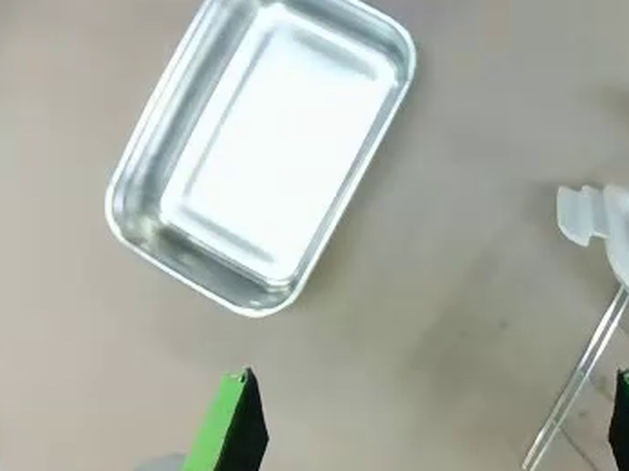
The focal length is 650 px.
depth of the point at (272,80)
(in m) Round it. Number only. 0.41
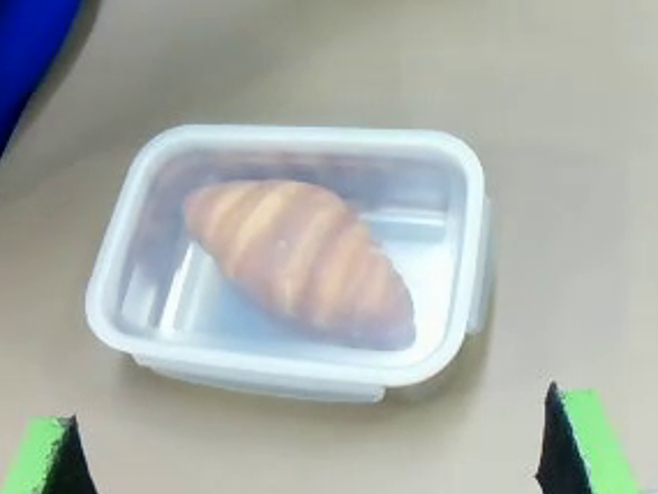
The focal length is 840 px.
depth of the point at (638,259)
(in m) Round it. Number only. 0.42
